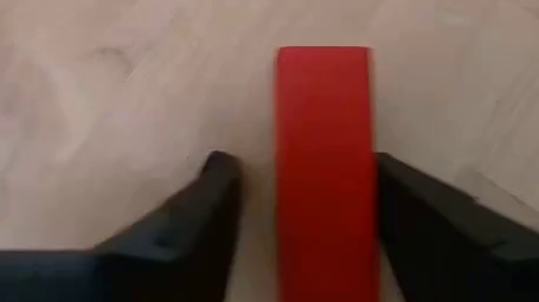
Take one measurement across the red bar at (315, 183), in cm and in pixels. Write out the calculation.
True size ≈ 2.0 cm
Edges: (277, 184), (375, 182)
Size in the image = √((375 − 277)² + (184 − 182)²) = 98 px
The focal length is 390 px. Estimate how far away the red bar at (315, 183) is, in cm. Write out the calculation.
Distance from the camera = focal length × true size / size in the image = 390 × 2.0 / 98 = 8.0 cm
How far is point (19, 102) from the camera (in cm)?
9.1
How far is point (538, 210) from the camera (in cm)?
9.7
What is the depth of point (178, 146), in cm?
9.2
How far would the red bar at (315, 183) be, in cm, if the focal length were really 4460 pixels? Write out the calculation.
Distance from the camera = focal length × true size / size in the image = 4460 × 2.0 / 98 = 91.0 cm
